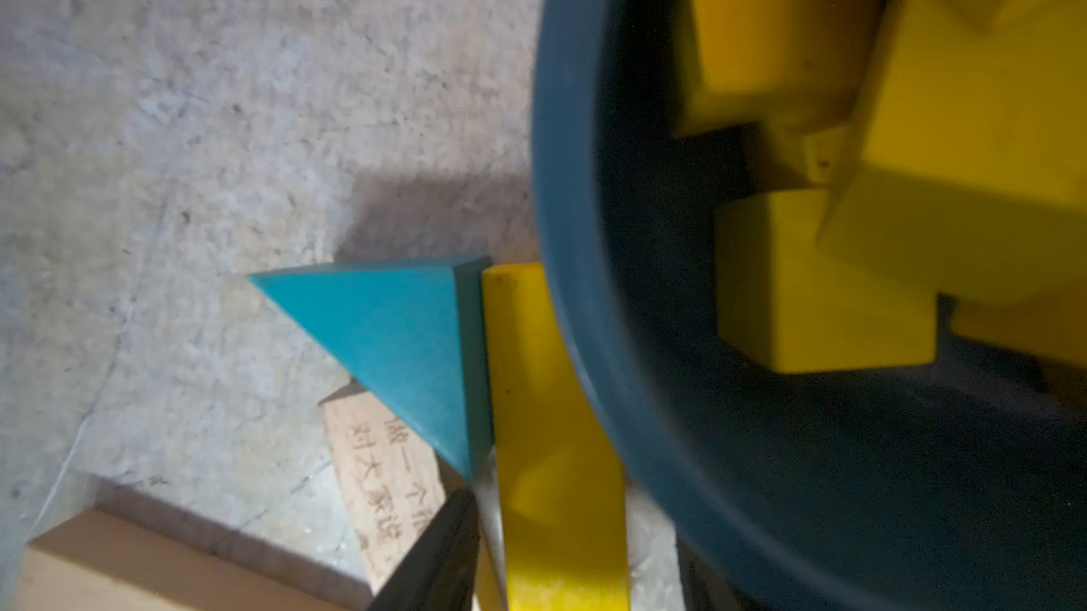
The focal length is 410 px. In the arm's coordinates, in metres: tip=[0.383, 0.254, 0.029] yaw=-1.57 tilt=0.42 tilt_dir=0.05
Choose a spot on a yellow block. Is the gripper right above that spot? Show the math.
Yellow block: pixel (561, 478)
Where the gripper would land: (574, 519)
Gap right in the picture: about -0.003 m
Gap up in the picture: about 0.009 m
Picture right, in the arm's axes = (cos(yaw), sin(yaw)) = (cos(-1.57), sin(-1.57)) = (0.001, -1.000)
Picture up, in the arm's axes = (-sin(yaw), cos(yaw)) = (1.000, 0.001)
Move = gap right * picture right + gap up * picture up = -0.003 * (0.001, -1.000) + 0.009 * (1.000, 0.001) = (0.009, 0.003) m
New position = tip + move = (0.383, 0.254) + (0.009, 0.003) = (0.392, 0.257) m
Distance to move = sqrt(0.009^2 + 0.003^2) = 0.009 m
Lined up (within 0.02 m)? 0.009 < 0.02, so yes
